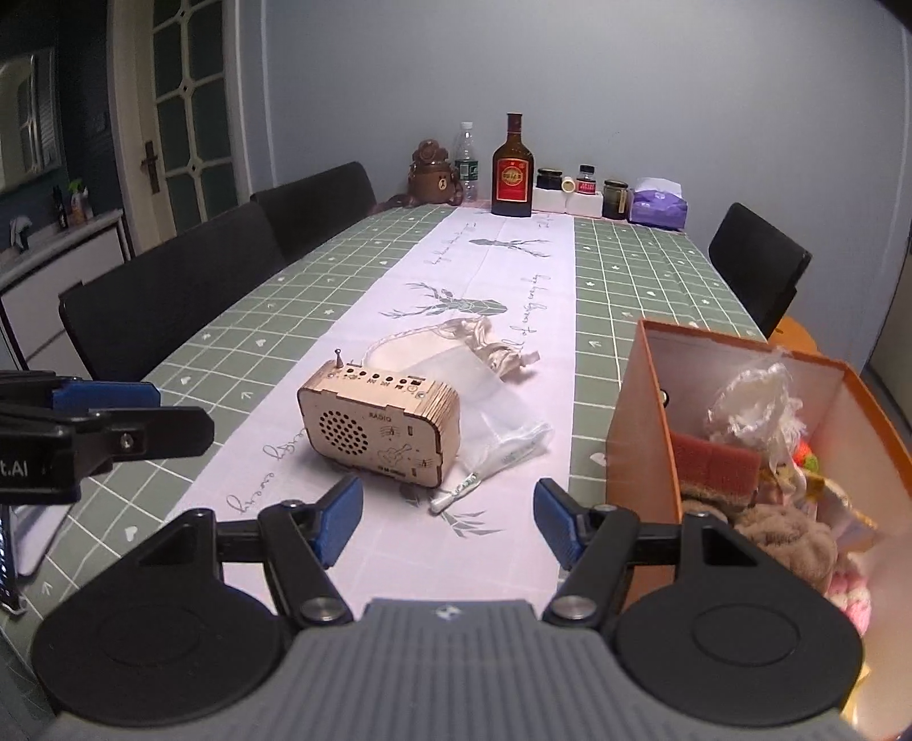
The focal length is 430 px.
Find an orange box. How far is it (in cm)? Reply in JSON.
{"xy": [641, 422], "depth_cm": 23.9}
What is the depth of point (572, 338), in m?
0.492
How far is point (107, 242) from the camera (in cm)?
137.1
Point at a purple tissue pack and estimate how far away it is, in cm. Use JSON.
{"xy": [658, 205], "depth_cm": 91.2}
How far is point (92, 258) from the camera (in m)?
1.306
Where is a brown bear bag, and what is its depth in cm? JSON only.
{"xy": [431, 174], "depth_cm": 101.3}
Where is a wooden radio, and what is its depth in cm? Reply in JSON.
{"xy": [381, 430], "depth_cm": 29.2}
